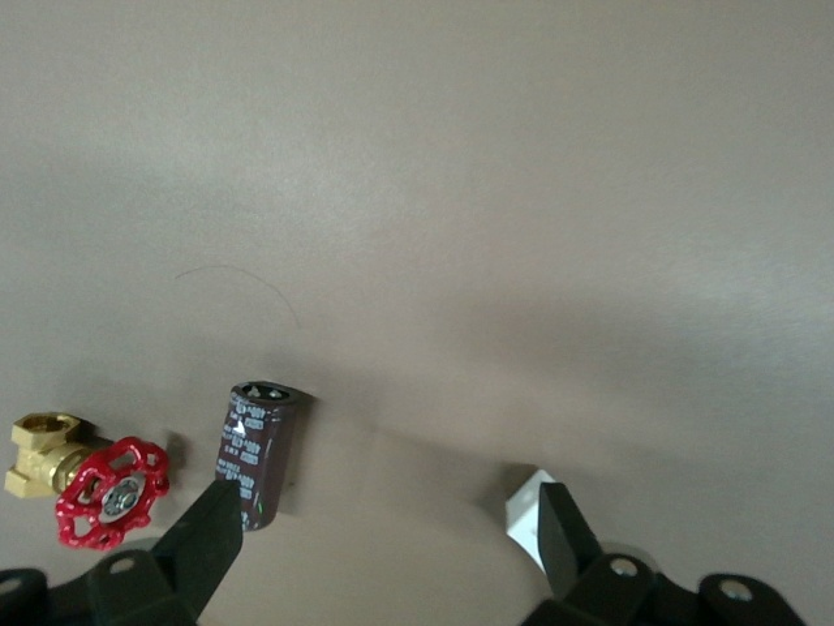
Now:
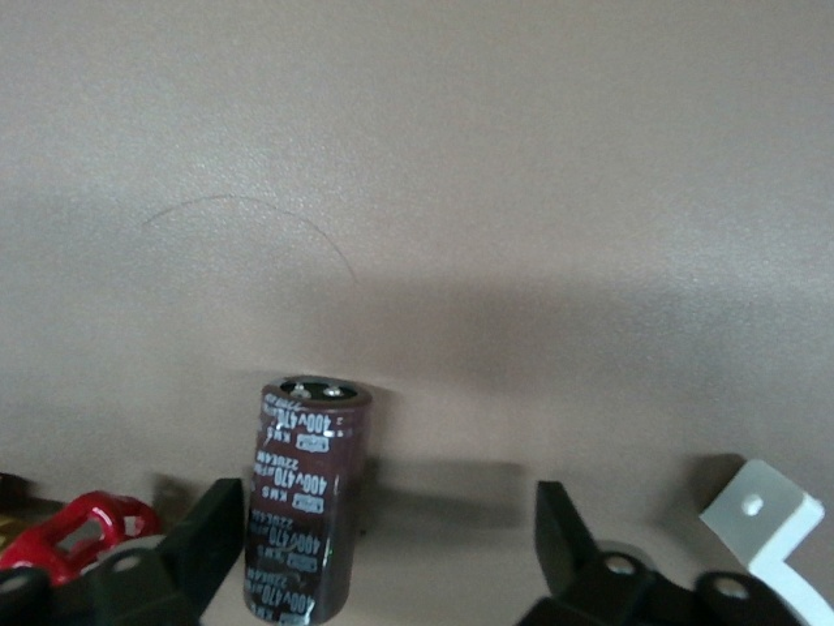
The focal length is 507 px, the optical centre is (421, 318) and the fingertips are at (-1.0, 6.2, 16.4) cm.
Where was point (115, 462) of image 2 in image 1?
[146, 420]
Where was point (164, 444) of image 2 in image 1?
[176, 412]
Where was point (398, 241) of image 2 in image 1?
[327, 306]
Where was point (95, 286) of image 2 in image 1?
[143, 312]
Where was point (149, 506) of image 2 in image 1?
[163, 450]
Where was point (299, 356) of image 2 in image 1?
[260, 368]
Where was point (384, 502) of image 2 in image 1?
[307, 466]
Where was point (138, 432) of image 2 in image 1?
[161, 403]
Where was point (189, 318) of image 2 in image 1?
[197, 338]
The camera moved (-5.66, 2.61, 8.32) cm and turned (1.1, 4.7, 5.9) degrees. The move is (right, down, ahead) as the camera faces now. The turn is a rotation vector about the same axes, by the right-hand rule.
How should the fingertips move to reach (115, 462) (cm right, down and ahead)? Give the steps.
In image 1: (146, 420)
Lens distortion: small, but there's too little parallax to triangulate reliably
Depth ≈ 15.6 cm
Right of the camera = (x − centre x) × depth ÷ focal length = (115 − 421) × 15.6 ÷ 507 = -9.4 cm
Down from the camera = (y − centre y) × depth ÷ focal length = (462 − 318) × 15.6 ÷ 507 = 4.4 cm
From the fingertips = (right, down, depth) − fingertips = (-9.4, 4.4, 15.6) − (-1.0, 6.2, 16.4) = (-8.4, -1.8, -0.8) cm
Between the fingers? no
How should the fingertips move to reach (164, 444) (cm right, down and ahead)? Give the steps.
In image 1: (176, 412)
Lens distortion: small
Corrected for the turn = (176, 412) rotated by (-1.1, -4.7, -5.9) degrees = (134, 455)
Shift in x = 134 − 164 = -30 px
Pixels from centre = 134 − 421 = -287 px
Depth = (focal length × move right − pixels from centre × move ahead) ÷ shift = (507 × (-5.66) − (-287) × 8.32) ÷ (-30) = (-2869.62 − (-2387.84)) ÷ (-30) = -481.78 ÷ (-30) = 16.1 cm
Right of the camera = (x − centre x) × depth ÷ focal length = (164 − 421) × 16.1 ÷ 507 = -8.2 cm
Down from the camera = (y − centre y) × depth ÷ focal length = (444 − 318) × 16.1 ÷ 507 = 4.0 cm
From the fingertips = (right, down, depth) − fingertips = (-8.2, 4.0, 16.1) − (-1.0, 6.2, 16.4) = (-7.2, -2.2, -0.3) cm
Between the fingers? no
